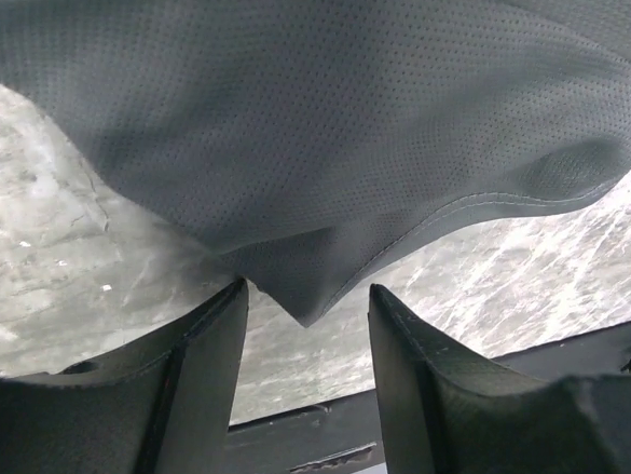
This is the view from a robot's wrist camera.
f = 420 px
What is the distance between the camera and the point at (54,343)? 0.140 m
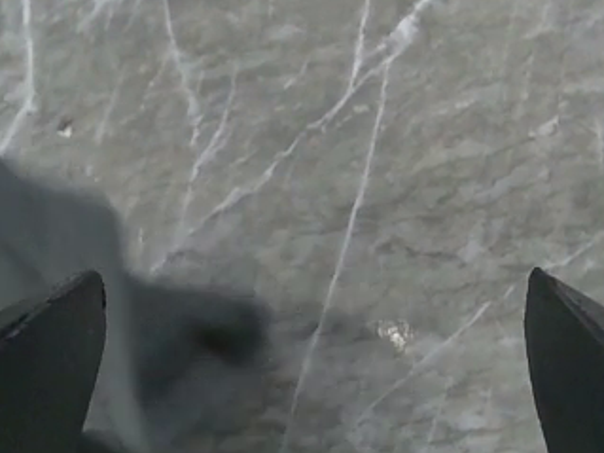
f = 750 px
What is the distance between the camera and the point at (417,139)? 0.414 m
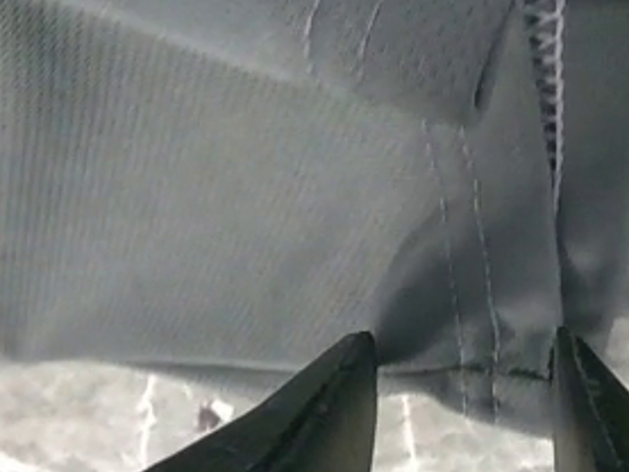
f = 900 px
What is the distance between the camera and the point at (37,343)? 0.199 m
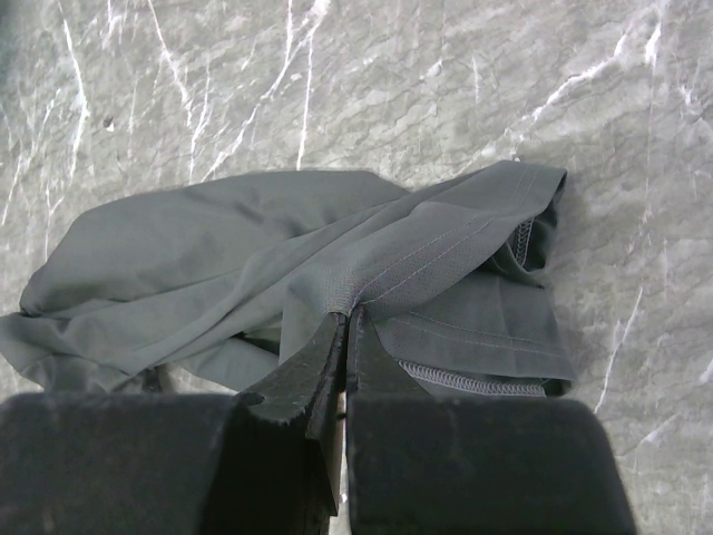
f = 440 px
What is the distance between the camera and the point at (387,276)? 0.168 m
